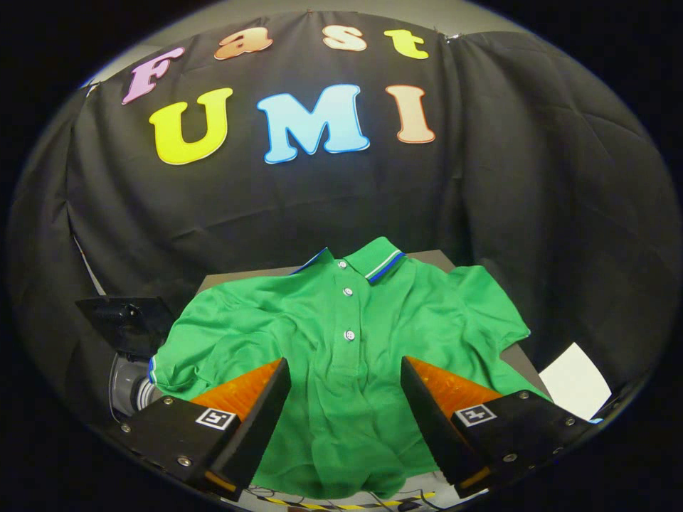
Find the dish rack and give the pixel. Not visible.
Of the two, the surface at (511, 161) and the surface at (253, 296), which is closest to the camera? The surface at (253, 296).
